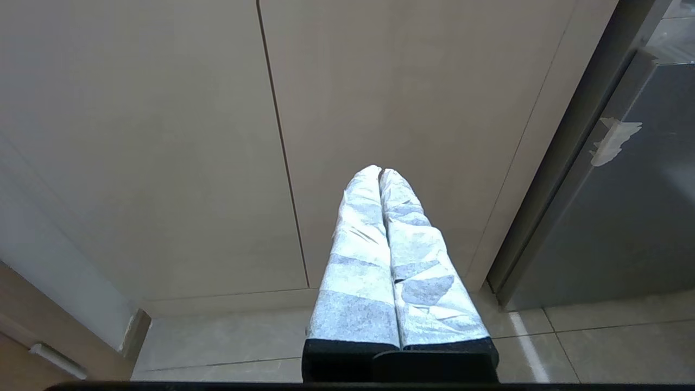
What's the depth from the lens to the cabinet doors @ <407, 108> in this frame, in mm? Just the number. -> 652
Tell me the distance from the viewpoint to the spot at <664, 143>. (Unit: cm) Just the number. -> 62.5
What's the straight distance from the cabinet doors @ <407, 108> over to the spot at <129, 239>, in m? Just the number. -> 0.744
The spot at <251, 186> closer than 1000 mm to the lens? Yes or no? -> Yes.
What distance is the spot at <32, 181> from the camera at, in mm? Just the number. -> 725
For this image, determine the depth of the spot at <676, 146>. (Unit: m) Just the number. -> 0.633
